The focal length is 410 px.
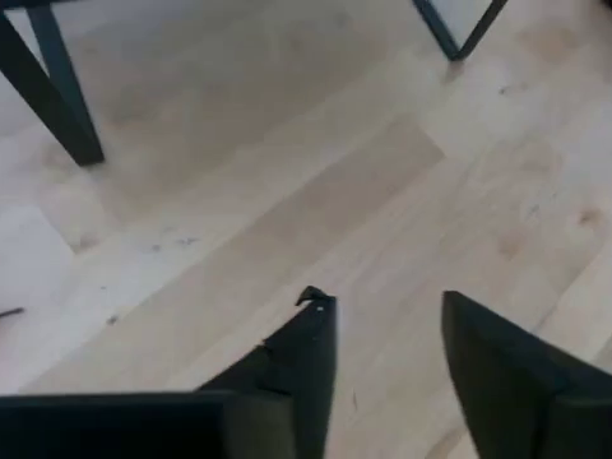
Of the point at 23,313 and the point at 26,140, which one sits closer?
the point at 23,313

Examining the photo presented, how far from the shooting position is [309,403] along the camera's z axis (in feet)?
0.230

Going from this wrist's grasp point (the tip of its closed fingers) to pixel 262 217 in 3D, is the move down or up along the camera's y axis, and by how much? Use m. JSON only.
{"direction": "up", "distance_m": 0.028}

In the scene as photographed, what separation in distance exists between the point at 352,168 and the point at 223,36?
0.145 m

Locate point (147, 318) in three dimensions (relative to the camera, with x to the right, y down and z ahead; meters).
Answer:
(-0.093, 0.053, 0.254)

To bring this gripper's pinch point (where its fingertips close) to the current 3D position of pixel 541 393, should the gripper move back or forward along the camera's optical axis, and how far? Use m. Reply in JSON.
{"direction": "back", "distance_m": 0.051}

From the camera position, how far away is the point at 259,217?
284mm

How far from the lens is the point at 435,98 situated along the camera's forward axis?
1.098 ft

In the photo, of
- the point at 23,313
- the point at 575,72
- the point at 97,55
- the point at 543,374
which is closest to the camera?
the point at 543,374

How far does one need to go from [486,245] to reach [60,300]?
28.2 centimetres

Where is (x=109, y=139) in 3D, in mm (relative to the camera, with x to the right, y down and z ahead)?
(-130, -60, 289)

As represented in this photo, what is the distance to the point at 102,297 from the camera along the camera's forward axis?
255 millimetres

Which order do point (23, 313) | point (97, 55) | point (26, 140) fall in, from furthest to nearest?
point (97, 55) > point (26, 140) > point (23, 313)

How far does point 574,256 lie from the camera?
30.4cm

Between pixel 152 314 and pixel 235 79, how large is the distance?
7.00 inches

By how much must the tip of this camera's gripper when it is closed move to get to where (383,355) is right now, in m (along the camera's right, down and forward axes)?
(0.029, 0.061, 0.155)

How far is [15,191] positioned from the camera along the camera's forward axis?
270mm

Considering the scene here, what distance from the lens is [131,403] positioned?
3.7cm

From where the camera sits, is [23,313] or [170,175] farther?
[170,175]

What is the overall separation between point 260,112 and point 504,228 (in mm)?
204

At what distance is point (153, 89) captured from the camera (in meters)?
0.305

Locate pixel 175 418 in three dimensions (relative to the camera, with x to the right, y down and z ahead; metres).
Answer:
(-0.011, 0.017, 0.037)

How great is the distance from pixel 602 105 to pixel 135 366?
0.435 metres

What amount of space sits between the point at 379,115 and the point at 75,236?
0.742ft

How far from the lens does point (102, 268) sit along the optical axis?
26.1cm

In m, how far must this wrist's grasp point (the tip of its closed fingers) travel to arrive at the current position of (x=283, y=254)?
0.173

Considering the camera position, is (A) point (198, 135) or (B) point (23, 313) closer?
(B) point (23, 313)
